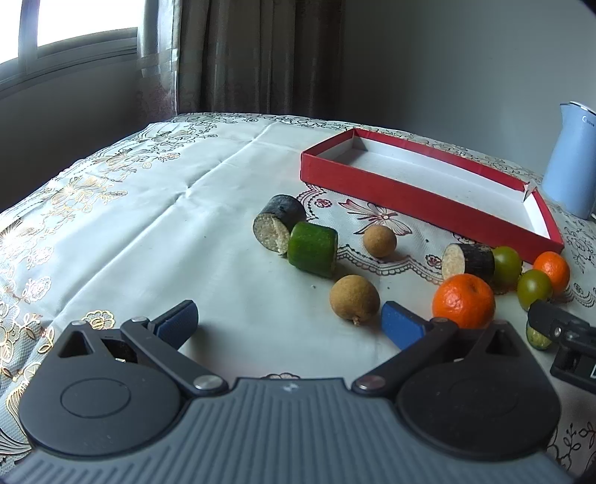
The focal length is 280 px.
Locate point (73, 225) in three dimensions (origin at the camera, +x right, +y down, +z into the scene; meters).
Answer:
(-0.225, -0.011, 0.225)

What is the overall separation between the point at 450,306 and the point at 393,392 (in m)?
0.110

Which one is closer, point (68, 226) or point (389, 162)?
point (68, 226)

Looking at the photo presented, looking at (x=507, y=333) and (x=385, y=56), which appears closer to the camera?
(x=507, y=333)

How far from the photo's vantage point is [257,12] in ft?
2.248

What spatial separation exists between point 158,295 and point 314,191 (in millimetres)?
197

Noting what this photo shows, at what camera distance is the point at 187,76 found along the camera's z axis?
63.9cm

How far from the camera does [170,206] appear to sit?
26.1 centimetres

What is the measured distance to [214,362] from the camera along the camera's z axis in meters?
0.133

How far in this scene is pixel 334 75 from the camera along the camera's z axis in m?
1.173

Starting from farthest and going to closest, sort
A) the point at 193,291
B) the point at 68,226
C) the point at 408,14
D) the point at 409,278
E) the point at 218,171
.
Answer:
the point at 408,14
the point at 218,171
the point at 68,226
the point at 409,278
the point at 193,291

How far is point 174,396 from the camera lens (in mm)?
53

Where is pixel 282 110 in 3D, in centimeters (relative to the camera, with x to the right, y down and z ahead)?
(-2.9, -46.8, 96.5)

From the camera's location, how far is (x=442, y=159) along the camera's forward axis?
37.8cm

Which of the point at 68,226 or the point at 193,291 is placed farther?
the point at 68,226

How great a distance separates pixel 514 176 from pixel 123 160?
771mm

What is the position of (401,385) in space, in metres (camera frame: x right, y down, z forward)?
(0.029, 0.039, 0.061)

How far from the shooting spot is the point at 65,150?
1.916ft

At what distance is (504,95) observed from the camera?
74.2cm

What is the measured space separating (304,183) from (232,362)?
22.6cm

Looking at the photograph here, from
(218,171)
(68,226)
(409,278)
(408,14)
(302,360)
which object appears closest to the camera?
(302,360)

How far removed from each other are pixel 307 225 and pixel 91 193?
27.9 centimetres

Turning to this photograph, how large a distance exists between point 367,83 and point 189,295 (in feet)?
4.202
